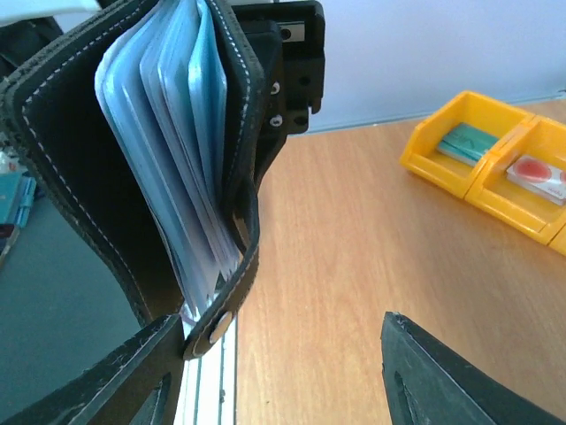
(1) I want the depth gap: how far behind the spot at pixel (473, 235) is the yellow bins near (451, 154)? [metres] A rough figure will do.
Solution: 0.10
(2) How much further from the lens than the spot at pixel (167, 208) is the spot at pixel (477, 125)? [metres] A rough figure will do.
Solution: 0.52
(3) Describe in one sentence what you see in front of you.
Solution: A black strap-like loop with pale blue, plastic-looking packets inside it is held up close at the left, above a wood-grain tabletop with yellow bins holding small packets at the right and two dark gripper fingers at the bottom.
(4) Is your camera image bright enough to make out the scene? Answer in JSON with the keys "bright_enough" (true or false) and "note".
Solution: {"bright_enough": true, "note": "The scene is well lit, and the main objects are easy to make out."}
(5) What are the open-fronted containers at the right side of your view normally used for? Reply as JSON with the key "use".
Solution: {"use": "storing and sorting small items or parts"}
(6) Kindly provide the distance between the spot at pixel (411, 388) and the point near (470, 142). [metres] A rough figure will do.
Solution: 0.62
